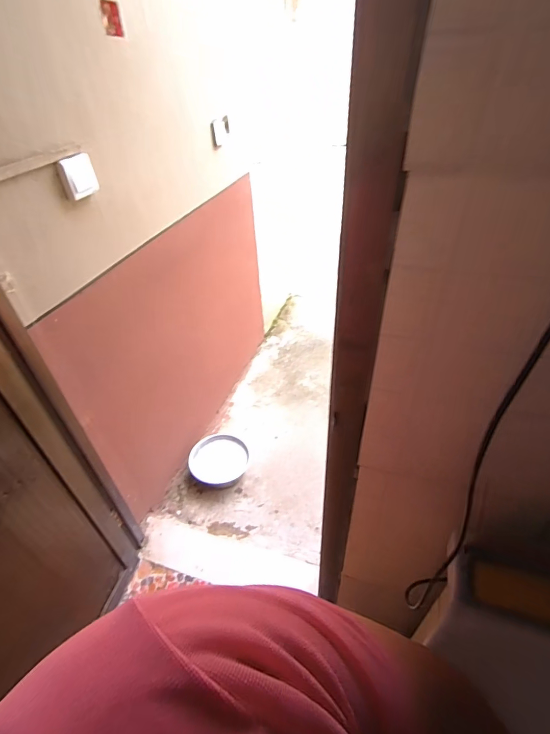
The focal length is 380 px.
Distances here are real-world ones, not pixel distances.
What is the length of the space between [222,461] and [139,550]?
475mm

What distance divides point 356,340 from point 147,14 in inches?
47.39

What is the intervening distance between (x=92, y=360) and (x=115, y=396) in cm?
17.6

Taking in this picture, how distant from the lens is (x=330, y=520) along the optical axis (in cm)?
83.3

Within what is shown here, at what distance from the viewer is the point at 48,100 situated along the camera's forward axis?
2.762ft

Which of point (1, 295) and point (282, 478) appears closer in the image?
point (1, 295)

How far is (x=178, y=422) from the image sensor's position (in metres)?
1.66

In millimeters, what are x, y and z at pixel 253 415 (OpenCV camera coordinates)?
(-114, 257, 2006)

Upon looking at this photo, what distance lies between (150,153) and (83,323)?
1.918 ft

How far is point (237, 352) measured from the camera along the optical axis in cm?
216.0

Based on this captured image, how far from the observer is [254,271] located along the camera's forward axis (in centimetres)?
217.1

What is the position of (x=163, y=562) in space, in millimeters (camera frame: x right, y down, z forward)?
(-401, 702, 1371)

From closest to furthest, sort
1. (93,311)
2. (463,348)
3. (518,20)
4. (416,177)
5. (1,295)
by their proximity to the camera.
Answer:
(518,20), (416,177), (463,348), (1,295), (93,311)

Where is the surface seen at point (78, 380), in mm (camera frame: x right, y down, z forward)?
(-574, 40, 1114)

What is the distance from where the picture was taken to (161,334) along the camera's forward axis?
150.4 cm

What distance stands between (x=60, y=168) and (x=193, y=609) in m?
1.04

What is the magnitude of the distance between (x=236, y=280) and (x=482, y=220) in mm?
1704

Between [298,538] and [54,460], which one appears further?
[298,538]

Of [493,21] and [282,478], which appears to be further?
[282,478]

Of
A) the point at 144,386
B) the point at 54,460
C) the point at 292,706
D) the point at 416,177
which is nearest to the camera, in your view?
the point at 292,706

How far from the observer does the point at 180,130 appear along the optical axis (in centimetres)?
131.7

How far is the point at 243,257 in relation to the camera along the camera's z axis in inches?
78.81

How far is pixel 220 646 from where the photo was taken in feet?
0.55
